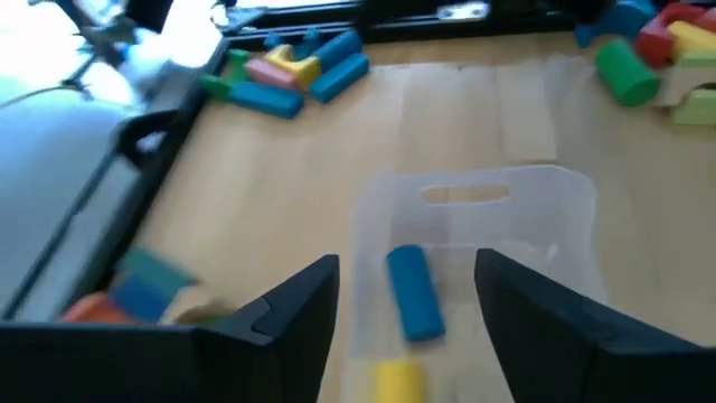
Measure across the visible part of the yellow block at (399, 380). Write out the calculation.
Physical size ≈ 3.0 cm
Edges: (374, 380), (425, 380)
Size in the image = 425 - 374 = 51 px
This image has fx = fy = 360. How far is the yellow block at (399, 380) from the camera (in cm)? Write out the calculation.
Distance = focal length * physical size / size in the image = 360 * 3.0 / 51 = 21.2 cm
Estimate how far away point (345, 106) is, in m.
0.396
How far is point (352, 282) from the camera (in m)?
0.283
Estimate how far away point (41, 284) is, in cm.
33.3
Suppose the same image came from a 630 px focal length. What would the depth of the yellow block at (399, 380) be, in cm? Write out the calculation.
Distance = focal length * physical size / size in the image = 630 * 3.0 / 51 = 37.1 cm
